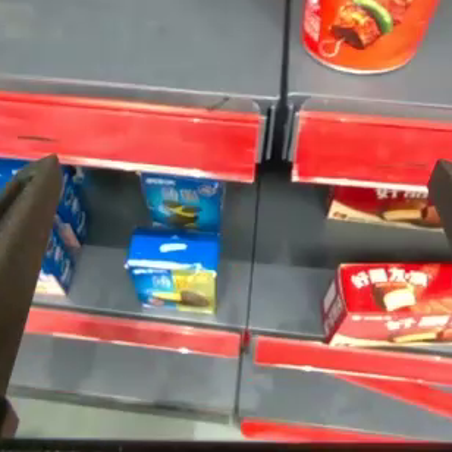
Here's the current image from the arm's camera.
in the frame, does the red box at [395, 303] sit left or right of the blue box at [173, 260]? right
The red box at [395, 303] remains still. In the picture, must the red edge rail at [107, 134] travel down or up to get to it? down
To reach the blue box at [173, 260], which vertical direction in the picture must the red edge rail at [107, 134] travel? down
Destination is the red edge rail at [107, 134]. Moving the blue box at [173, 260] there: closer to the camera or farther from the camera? closer
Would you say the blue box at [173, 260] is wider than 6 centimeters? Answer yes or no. Yes
